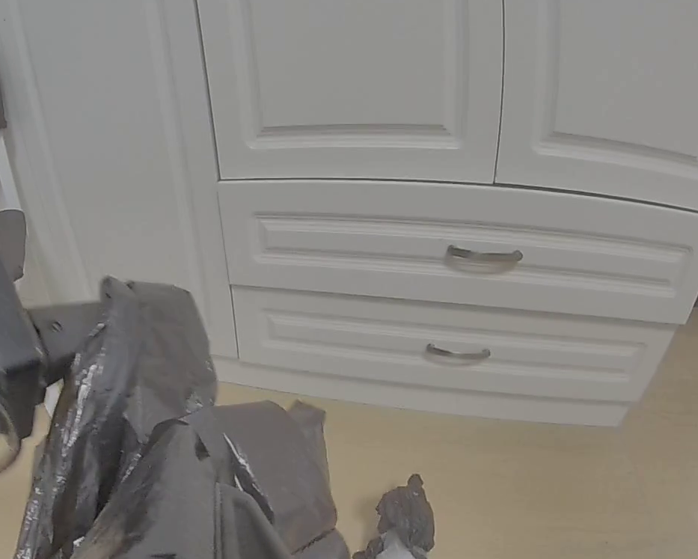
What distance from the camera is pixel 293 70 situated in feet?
1.620

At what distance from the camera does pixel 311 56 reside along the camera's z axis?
1.587 ft

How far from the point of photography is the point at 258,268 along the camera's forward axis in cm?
63.4

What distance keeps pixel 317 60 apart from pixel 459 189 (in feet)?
0.836

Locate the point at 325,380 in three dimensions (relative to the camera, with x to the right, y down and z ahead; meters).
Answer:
(-0.039, 0.196, 0.762)

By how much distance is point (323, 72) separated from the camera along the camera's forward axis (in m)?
0.495

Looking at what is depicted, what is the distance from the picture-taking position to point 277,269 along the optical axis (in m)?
0.631

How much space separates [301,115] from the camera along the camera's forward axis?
523 millimetres

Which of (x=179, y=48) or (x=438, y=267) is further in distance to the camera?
(x=438, y=267)

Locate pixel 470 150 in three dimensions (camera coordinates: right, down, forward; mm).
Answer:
(170, -171, 535)

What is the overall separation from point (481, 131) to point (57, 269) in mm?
837

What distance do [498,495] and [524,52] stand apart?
2.123 feet

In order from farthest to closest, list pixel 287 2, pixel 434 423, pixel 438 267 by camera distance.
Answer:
pixel 434 423 → pixel 438 267 → pixel 287 2

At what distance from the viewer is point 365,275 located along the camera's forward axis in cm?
62.3

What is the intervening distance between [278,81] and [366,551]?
2.181 ft

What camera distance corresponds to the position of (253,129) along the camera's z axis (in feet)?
1.750

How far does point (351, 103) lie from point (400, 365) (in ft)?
1.453

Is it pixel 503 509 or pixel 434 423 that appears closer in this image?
pixel 503 509

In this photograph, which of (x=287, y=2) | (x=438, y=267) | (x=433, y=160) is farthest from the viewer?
(x=438, y=267)

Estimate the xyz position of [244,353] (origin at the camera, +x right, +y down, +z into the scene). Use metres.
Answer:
(-0.200, 0.146, 0.741)

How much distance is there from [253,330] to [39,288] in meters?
0.539

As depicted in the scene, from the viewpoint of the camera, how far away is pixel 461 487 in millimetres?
635
